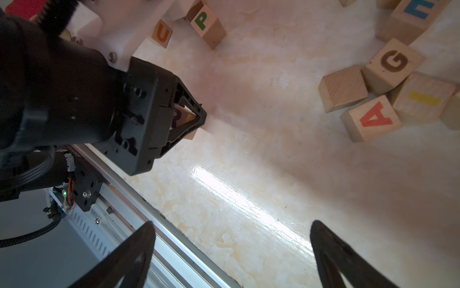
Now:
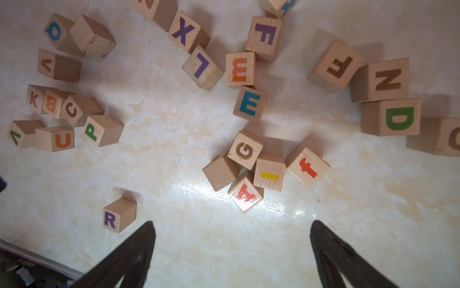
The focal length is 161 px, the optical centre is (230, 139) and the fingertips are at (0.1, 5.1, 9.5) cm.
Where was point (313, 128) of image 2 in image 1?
out of view
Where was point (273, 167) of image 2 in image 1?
[435, 88]
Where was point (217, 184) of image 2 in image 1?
[340, 96]
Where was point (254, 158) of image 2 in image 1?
[406, 72]
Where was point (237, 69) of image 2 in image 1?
out of view
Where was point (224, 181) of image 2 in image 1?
[351, 94]
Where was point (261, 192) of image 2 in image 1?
[403, 117]
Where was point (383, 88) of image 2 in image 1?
out of view
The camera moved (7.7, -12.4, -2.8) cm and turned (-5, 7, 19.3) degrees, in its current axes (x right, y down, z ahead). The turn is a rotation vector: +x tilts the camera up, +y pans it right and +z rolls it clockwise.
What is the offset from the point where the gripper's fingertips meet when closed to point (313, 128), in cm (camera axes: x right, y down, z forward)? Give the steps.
In image 1: out of view, so can't triangulate
Estimated depth ≈ 18.0 cm
Right of the camera = (x − centre x) × depth / focal length = (313 − 230) × 18.0 / 161 = 9.3 cm
Down from the camera = (y − centre y) × depth / focal length = (128 − 139) × 18.0 / 161 = -1.2 cm
Offset = (right, down, depth) − fingertips = (9.3, -1.2, 18.0) − (0.1, 5.1, 9.5) = (9.2, -6.3, 8.5) cm
Is that point where the fingertips would close? no
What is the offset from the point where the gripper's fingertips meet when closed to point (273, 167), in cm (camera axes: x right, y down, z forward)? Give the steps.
In image 1: (435, 88)
Lens distortion: small
With the camera's turn undone = (435, 88) rotated by (5, -7, -19.3) degrees = (371, 22)
Parallax in y = 22 − 167 = -145 px
Pixels from centre = 22 − 139 = -117 px
Depth = (focal length × move down − pixels from centre × move ahead) / parallax = (161 × (-12.4) − (-117) × (-2.8)) / (-145) = (-1996.4 − 327.6) / (-145) = -2324 / (-145) = 16.0 cm
Right of the camera ≈ 4.4 cm
Down from the camera ≈ 2.6 cm
Offset = (right, down, depth) − fingertips = (4.4, 2.6, 16.0) − (0.1, 5.1, 9.5) = (4.3, -2.5, 6.5) cm
Is that point where the fingertips would close? no
